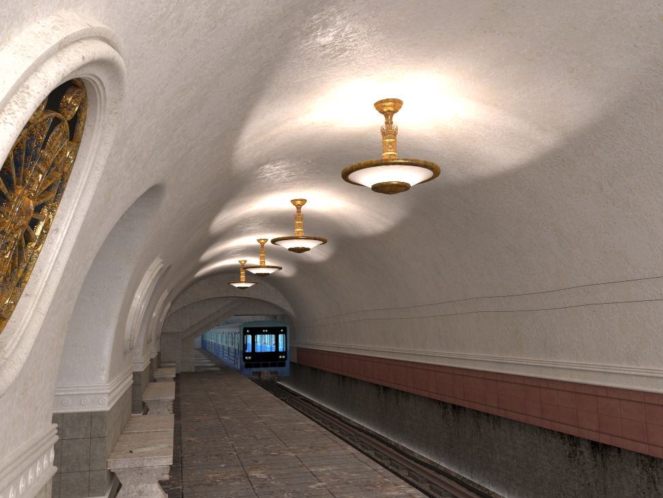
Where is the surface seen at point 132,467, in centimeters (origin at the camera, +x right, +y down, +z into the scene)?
(-192, 211, 588)

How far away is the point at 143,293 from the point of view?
7122mm

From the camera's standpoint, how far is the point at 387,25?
176 inches

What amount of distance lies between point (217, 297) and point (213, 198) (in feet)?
58.1

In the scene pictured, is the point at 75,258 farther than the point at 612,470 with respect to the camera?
No

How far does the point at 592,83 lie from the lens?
511 centimetres

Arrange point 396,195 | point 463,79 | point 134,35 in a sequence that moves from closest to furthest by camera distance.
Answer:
point 134,35 < point 463,79 < point 396,195

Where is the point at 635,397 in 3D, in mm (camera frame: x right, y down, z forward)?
(3387, 1650, 6723)

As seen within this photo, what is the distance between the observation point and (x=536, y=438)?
344 inches

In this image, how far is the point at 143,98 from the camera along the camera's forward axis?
277 cm

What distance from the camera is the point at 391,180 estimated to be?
5.95 metres

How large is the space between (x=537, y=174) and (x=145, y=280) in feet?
15.4

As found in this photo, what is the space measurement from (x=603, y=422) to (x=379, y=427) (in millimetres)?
8885

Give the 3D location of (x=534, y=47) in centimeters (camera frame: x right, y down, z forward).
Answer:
(165, -164, 490)

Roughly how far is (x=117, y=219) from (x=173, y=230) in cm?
362

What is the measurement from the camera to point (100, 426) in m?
5.80

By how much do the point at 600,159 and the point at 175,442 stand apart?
729cm

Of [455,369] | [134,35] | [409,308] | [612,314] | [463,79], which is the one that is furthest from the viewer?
[409,308]

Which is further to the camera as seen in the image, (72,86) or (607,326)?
(607,326)

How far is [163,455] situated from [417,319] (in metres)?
7.53

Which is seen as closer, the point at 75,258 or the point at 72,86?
the point at 72,86

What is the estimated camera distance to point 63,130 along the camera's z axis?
1936mm

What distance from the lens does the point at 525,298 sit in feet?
28.3
